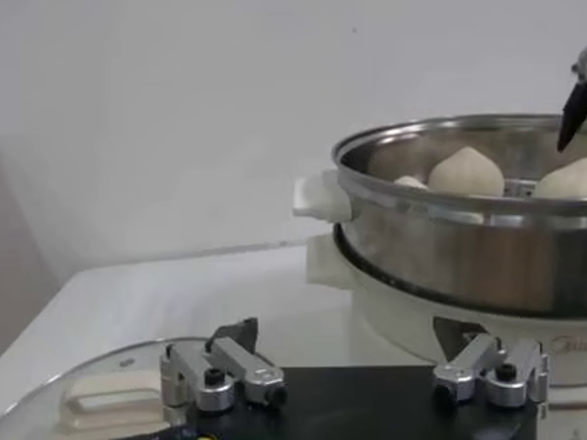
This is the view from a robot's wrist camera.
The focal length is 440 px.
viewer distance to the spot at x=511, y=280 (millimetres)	242
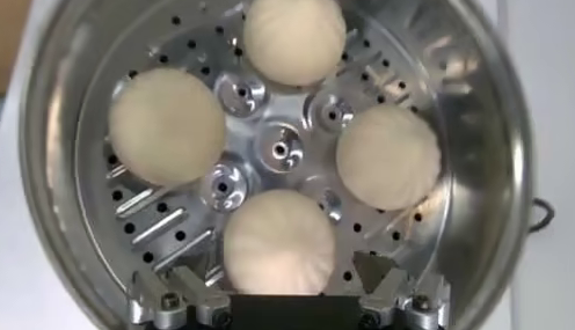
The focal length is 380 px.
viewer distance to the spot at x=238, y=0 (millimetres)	297
